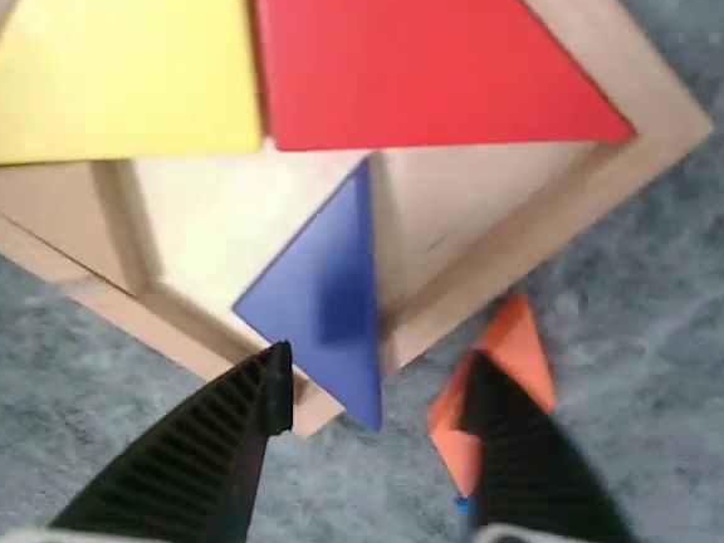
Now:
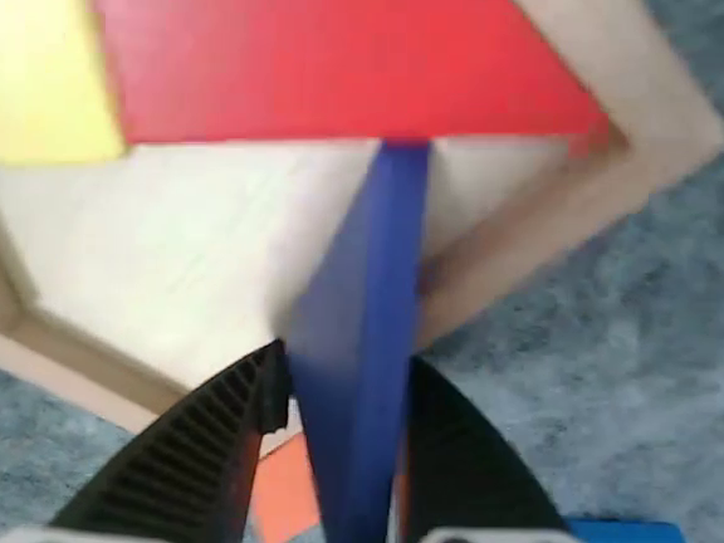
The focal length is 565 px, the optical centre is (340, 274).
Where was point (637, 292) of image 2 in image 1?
[577, 274]
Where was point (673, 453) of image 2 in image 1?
[599, 427]
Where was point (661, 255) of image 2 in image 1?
[596, 244]
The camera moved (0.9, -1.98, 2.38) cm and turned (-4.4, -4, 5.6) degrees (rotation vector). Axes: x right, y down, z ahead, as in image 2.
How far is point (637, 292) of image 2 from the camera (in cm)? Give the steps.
Match in image 1: (577, 274)
Lens distortion: small
Without the rotation = (577, 274) rotated by (4.4, 4, -5.6) degrees = (623, 204)
Shift in y = 204 − 292 = -88 px
Pixels from centre = 204 − 274 = -70 px
Depth = (focal length × move down − pixels from centre × move ahead) / shift = (565 × (-1.98) − (-70) × 2.38) / (-88) = (-1118.7 − (-166.6)) / (-88) = -952.1 / (-88) = 10.8 cm
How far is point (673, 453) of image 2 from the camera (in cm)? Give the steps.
Match in image 1: (599, 427)
Lens distortion: small
Without the rotation = (599, 427) rotated by (4.4, 4, -5.6) degrees = (656, 358)
Shift in y = 358 − 453 = -95 px
Pixels from centre = 358 − 274 = 84 px
Depth = (focal length × move down − pixels from centre × move ahead) / shift = (565 × (-1.98) − 84 × 2.38) / (-95) = (-1118.7 − 199.92) / (-95) = -1318.62 / (-95) = 13.9 cm
